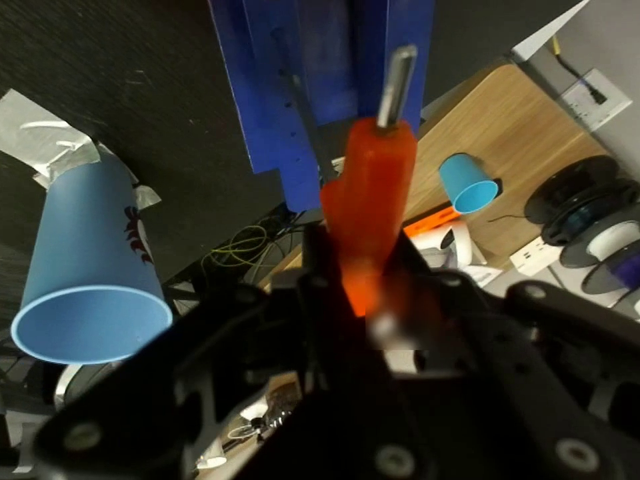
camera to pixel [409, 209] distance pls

95.8 centimeters

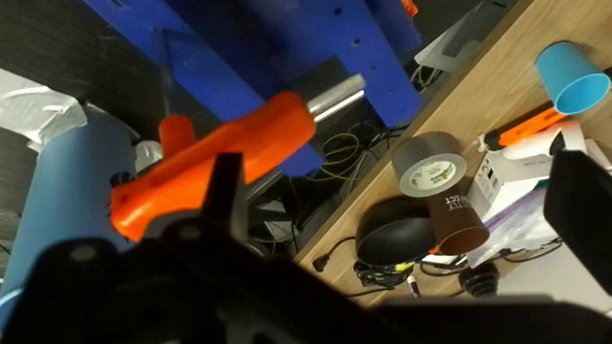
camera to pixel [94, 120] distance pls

36.9 centimeters

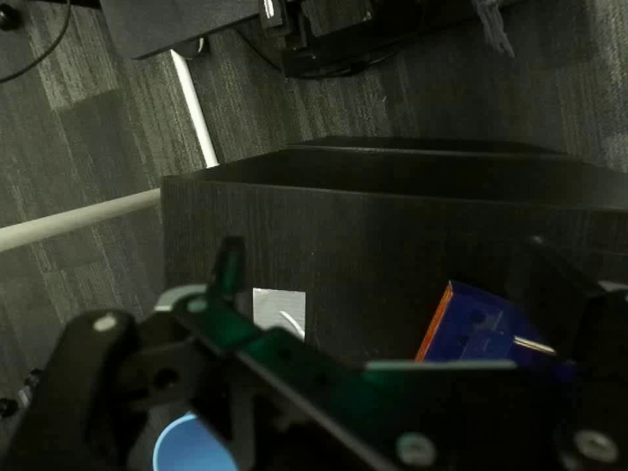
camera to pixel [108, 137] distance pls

146.7 centimeters

